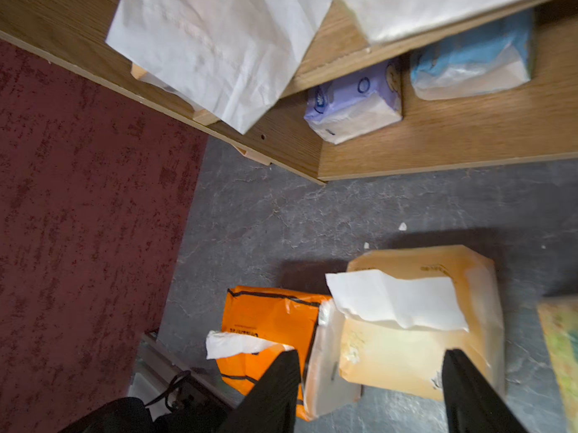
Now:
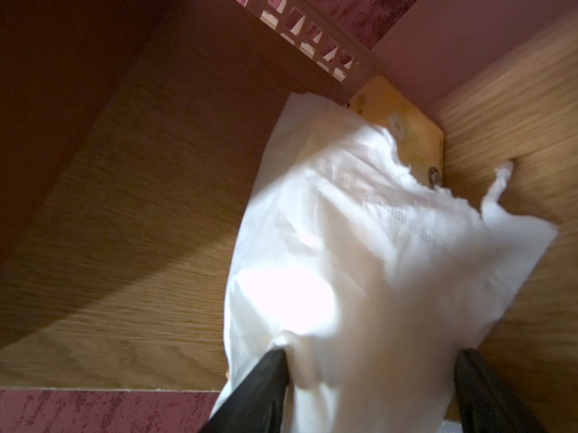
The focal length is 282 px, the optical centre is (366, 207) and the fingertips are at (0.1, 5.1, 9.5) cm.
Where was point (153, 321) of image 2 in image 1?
[64, 14]
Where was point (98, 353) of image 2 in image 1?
[18, 15]
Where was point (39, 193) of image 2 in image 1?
out of view
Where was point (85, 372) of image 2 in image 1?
[10, 24]
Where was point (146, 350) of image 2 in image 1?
[60, 32]
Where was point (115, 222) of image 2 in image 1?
out of view
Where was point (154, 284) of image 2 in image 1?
out of view
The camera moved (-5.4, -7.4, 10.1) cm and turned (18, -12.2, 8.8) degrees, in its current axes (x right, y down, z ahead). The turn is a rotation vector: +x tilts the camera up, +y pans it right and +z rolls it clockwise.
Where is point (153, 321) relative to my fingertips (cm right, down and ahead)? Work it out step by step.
Match in image 1: (64, 14)
Lens distortion: small, but non-square pixels can throw off triangulation
Depth ~ 13.9 cm
Right of the camera ~ -10.5 cm
Down from the camera ~ 5.3 cm
From the fingertips = (right, down, depth) - fingertips = (-10.5, 5.3, 13.9) - (0.1, 5.1, 9.5) = (-10.6, 0.2, 4.4) cm
If I closed now, would that point be between the fingertips? no
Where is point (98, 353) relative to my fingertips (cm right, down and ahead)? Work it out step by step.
Match in image 1: (18, 15)
Lens distortion: small, but non-square pixels can throw off triangulation
Depth ~ 12.4 cm
Right of the camera ~ -11.9 cm
Down from the camera ~ 6.0 cm
From the fingertips = (right, down, depth) - fingertips = (-11.9, 6.0, 12.4) - (0.1, 5.1, 9.5) = (-12.0, 0.9, 2.9) cm
If I closed now, would that point be between the fingertips? no
